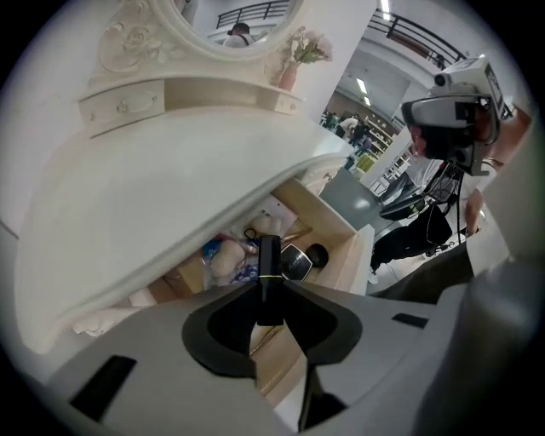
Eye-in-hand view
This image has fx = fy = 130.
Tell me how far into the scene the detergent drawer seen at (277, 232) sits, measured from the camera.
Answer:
Detergent drawer not found
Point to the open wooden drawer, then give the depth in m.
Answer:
(345, 243), 0.237 m
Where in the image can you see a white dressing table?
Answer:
(170, 178)
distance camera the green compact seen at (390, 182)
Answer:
Not in this picture
